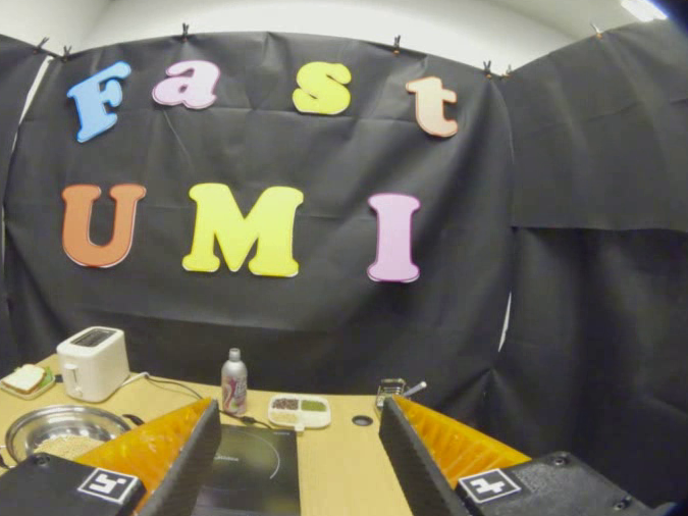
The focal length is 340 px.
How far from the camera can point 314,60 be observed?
3.492 feet

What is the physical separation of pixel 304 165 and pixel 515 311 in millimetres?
885

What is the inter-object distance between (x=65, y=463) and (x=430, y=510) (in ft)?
0.372

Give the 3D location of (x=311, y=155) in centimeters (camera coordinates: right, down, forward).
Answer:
(-9.9, -38.8, 104.1)

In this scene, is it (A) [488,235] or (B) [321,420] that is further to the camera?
(A) [488,235]

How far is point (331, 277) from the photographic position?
0.994 metres

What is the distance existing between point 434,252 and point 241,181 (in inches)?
26.58

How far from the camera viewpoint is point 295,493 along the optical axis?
0.385 m

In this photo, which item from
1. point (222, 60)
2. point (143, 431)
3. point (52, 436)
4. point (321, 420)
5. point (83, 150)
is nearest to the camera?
point (143, 431)

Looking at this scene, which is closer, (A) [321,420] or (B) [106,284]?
(A) [321,420]

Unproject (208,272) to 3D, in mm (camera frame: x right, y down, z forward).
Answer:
(-412, 48, 940)

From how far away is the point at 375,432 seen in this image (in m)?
0.663

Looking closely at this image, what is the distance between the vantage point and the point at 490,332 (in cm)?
101.0

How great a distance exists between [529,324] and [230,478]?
37.40 inches

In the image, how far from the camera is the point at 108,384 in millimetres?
626

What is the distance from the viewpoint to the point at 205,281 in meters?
0.933

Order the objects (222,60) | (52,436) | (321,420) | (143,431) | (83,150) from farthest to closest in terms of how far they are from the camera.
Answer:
(222,60)
(83,150)
(321,420)
(52,436)
(143,431)

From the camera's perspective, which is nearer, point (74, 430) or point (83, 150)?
point (74, 430)

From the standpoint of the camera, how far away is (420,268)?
40.41 inches

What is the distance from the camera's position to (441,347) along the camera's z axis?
3.335ft

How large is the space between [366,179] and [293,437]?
0.859 m

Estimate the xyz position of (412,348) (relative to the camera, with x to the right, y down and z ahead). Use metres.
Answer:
(0.228, 0.325, 1.010)

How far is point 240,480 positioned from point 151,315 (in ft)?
2.297
